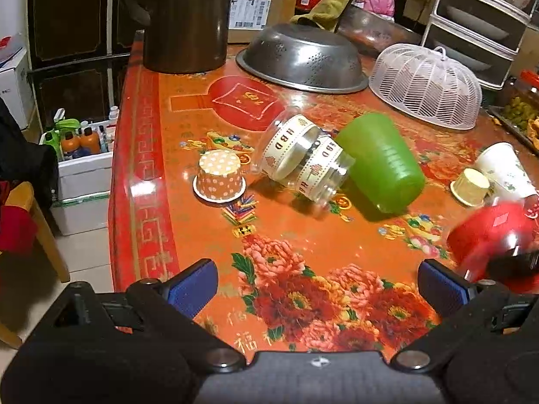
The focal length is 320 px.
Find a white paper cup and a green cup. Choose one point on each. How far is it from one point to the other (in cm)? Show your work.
White paper cup: at (511, 183), depth ≈ 33.8 cm
Green cup: at (385, 171), depth ≈ 28.3 cm
Difference across the image ≈ 17.1 cm
Depth difference = 33.8 - 28.3 = 5.5 cm
Distance = sqrt(difference across the image^2 + depth difference^2) = sqrt(17.1^2 + 5.5^2) = 18.0 cm
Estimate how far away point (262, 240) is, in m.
0.261
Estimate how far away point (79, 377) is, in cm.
4.1
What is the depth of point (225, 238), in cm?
25.2
